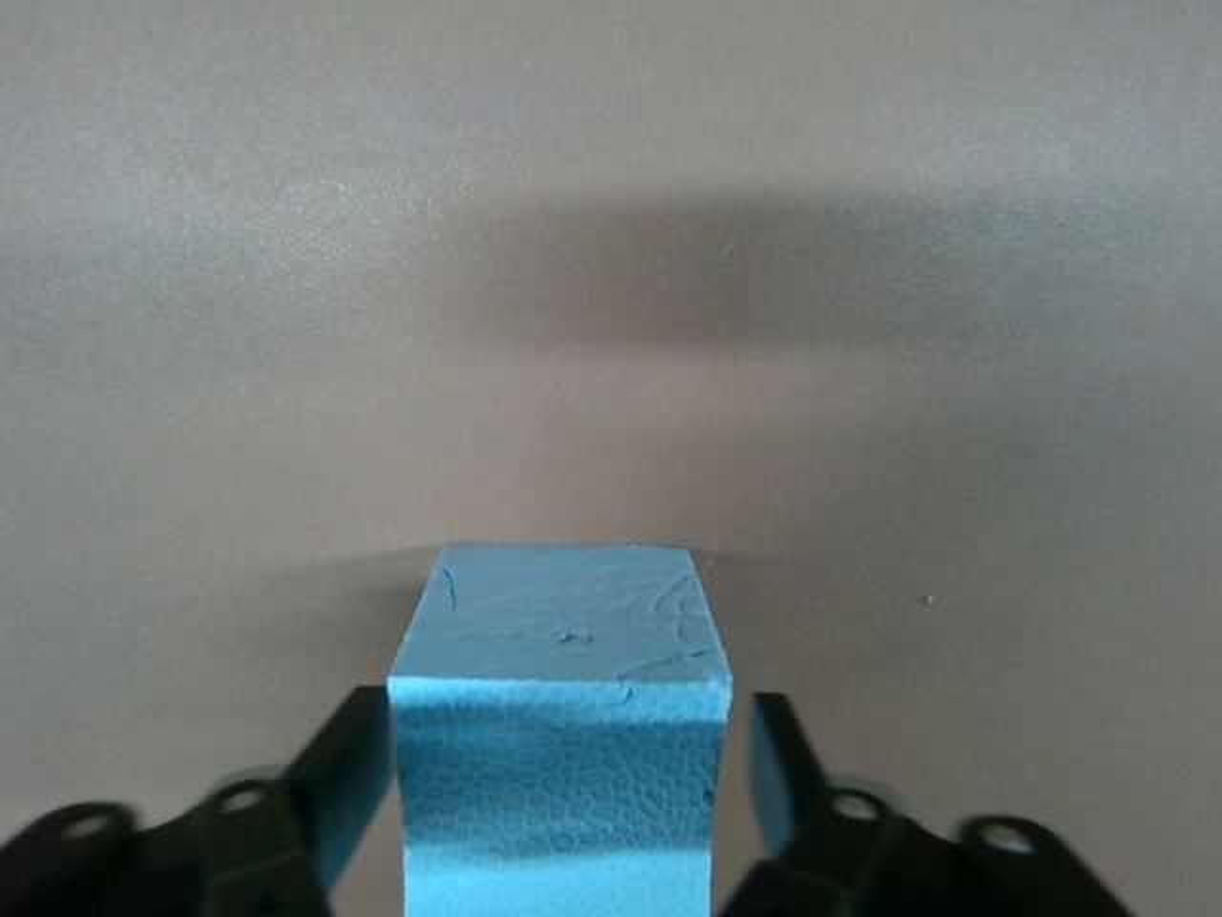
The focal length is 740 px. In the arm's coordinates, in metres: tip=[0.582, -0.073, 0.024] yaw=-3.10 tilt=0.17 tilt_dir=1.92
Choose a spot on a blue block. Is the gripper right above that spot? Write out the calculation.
Blue block: at (562, 736)
Going straight down, the gripper lands at: (570, 746)
Gap right in the image ~ 0.000 m
Gap up in the image ~ 0.027 m
Image right, in the arm's axes = (cos(yaw), sin(yaw)) = (cos(-3.10), sin(-3.10)) = (-0.999, -0.042)
Image up, in the arm's axes = (-sin(yaw), cos(yaw)) = (0.042, -0.999)
Move = gap right * image right + gap up * image up = 0.000 * (-0.999, -0.042) + 0.027 * (0.042, -0.999) = (0.001, -0.027) m
Target = tip + move = (0.582, -0.073) + (0.001, -0.027) = (0.583, -0.100) m
Length of the move = sqrt(0.001**2 + (-0.027)**2) = 0.027 m
Lined up (within 0.02 m)? 0.027 >= 0.02, so no
